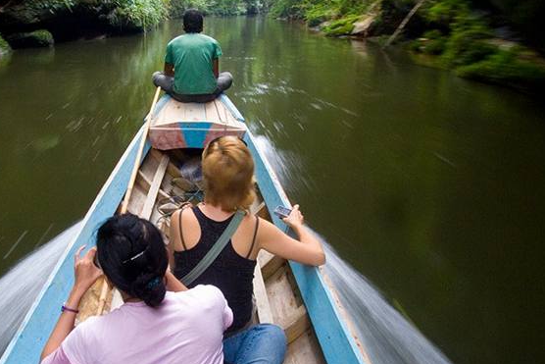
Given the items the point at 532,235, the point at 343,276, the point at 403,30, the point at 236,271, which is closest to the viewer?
the point at 236,271

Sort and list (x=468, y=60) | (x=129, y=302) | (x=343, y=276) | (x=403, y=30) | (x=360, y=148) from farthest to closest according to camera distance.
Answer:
(x=403, y=30)
(x=468, y=60)
(x=360, y=148)
(x=343, y=276)
(x=129, y=302)

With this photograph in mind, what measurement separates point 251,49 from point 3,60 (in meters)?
7.97

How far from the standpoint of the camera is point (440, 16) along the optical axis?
35.8 ft

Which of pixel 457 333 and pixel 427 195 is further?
pixel 427 195

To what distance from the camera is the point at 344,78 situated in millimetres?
9550

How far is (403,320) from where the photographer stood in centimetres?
276

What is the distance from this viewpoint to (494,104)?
282 inches

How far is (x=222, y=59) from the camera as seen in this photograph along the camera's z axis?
12.2 meters

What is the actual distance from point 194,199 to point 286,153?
7.60ft

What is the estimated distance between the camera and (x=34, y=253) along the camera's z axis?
9.49ft

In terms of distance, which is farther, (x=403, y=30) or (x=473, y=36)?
(x=403, y=30)

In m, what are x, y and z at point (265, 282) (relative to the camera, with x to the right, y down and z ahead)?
(-0.05, 0.57, 2.42)

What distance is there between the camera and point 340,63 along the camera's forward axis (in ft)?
37.2

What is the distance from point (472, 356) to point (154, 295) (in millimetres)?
2189

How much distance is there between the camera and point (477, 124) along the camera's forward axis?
20.7ft

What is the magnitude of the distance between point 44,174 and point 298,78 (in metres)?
6.75

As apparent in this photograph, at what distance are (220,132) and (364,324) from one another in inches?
73.8

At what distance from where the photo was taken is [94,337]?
959 mm

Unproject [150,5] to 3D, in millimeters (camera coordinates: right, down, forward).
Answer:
(-5069, -7237, 17297)

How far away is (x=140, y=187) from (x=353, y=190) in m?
2.18

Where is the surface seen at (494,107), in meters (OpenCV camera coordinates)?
(3.23, -1.09, 7.03)

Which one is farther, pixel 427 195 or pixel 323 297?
pixel 427 195
